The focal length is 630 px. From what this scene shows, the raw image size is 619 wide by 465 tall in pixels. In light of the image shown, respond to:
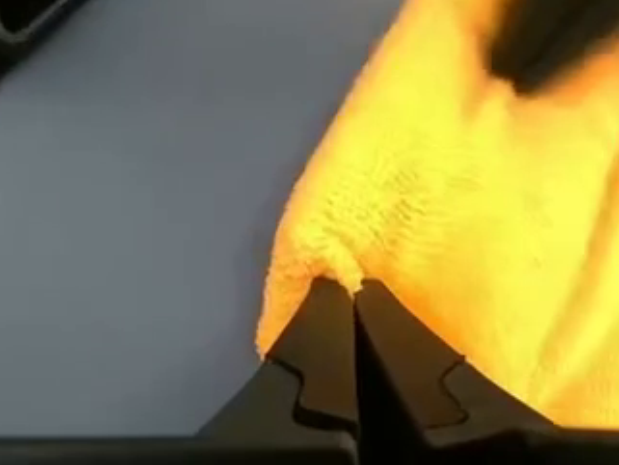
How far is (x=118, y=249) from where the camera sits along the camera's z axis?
107 mm

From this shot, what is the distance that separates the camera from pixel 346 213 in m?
0.118

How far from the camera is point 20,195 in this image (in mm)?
106

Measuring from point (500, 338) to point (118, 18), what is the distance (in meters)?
0.102

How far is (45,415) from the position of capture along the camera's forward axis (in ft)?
0.306

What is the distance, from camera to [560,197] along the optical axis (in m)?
0.142

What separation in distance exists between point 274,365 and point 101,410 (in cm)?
3.8

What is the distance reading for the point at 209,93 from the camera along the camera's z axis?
0.127 metres

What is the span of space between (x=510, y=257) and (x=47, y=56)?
0.335 feet

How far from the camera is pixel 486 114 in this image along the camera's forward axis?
146 mm

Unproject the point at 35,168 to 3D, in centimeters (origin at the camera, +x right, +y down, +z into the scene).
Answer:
(-4.9, -1.1, 10.9)

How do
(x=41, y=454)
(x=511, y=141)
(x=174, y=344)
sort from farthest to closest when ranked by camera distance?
(x=511, y=141) → (x=174, y=344) → (x=41, y=454)

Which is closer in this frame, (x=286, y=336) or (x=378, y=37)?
(x=286, y=336)

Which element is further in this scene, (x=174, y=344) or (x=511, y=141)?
(x=511, y=141)

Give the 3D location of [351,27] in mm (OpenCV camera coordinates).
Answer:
(10, -48, 145)

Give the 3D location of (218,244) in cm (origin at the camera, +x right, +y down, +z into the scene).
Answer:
(-1.7, 0.2, 11.3)

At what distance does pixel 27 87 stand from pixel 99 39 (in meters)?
0.018

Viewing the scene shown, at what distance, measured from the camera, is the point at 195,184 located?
11.7 centimetres

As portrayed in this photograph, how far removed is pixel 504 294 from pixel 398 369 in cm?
6.2

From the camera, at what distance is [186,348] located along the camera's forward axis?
4.08 inches

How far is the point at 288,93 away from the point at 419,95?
1.13 inches

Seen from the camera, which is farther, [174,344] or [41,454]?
[174,344]

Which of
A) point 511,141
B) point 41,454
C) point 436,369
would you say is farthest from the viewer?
point 511,141
